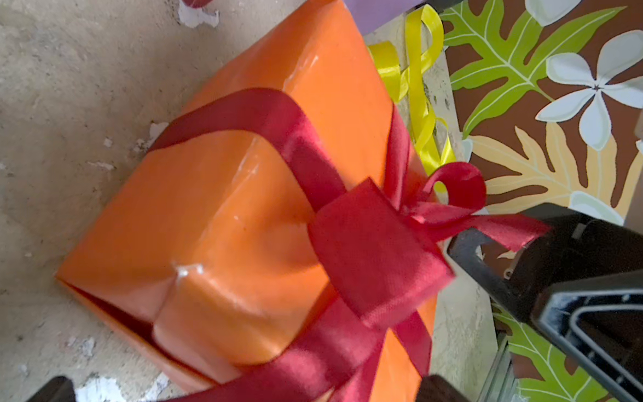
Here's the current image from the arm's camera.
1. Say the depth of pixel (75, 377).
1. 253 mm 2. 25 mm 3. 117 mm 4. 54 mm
3
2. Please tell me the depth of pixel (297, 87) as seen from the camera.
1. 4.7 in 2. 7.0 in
1
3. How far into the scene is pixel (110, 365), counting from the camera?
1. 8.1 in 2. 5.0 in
2
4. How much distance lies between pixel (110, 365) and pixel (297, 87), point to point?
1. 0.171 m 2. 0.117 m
2
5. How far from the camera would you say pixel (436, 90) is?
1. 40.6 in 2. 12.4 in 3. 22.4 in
3
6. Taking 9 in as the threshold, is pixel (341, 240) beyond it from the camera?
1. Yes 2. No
2
